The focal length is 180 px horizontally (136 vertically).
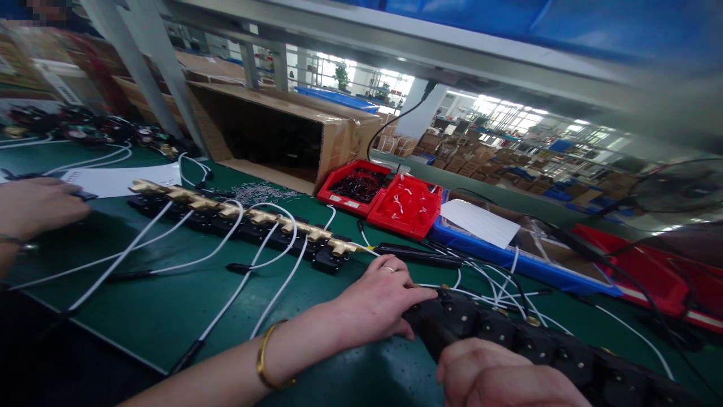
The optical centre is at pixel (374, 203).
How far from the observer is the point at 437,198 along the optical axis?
0.49 metres

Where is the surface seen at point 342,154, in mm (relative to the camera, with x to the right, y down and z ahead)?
(-92, -186, 510)

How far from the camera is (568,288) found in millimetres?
430

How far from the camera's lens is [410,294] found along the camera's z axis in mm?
218

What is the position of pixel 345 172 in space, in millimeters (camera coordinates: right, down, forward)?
(-84, -122, 524)

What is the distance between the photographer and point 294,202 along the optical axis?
0.48m

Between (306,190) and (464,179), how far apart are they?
3.249 ft

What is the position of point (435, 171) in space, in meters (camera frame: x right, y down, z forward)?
(0.368, -0.251, 1.063)

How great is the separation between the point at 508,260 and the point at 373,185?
0.43 metres

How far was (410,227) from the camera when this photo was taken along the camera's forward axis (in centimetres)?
44.0

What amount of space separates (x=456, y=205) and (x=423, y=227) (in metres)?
0.19

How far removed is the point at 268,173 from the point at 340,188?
0.26 metres

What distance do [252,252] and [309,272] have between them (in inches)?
4.85

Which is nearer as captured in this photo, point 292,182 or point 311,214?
point 311,214

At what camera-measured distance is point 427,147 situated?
3672 millimetres

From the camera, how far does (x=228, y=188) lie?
1.548ft

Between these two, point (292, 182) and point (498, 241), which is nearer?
point (498, 241)

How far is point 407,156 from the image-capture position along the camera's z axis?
8.685 ft

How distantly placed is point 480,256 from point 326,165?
1.678ft

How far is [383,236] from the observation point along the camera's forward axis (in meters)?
0.45
